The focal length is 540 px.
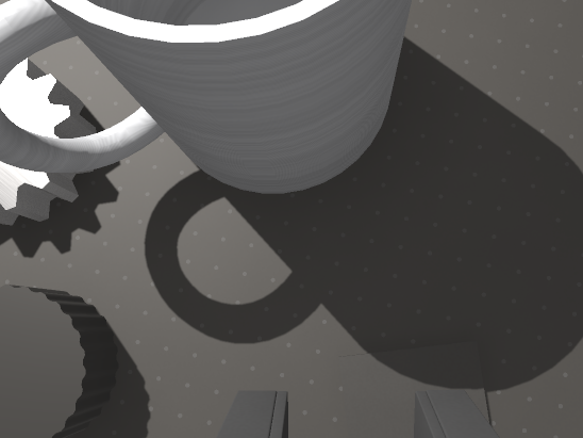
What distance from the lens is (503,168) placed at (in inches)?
7.17

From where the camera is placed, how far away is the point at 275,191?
7.28 inches

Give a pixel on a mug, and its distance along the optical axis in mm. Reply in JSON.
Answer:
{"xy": [201, 81], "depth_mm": 103}

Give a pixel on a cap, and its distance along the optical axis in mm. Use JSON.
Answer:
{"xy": [20, 371], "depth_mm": 160}

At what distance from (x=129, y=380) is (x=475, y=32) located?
17.1 cm

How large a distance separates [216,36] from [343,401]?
0.12 m

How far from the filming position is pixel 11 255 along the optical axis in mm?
192

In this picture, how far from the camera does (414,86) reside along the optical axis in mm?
191

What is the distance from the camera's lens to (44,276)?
190 mm

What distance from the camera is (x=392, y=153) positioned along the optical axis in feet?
0.61

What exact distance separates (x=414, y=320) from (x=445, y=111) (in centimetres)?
7.4

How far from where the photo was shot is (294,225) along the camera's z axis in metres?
0.18

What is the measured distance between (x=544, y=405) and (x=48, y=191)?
0.17 meters

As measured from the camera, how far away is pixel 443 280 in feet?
0.58

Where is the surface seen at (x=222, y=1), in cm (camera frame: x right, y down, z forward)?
(-2.4, -7.8, 19.9)

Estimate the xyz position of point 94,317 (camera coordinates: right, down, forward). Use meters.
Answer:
(-0.064, 0.032, 0.177)
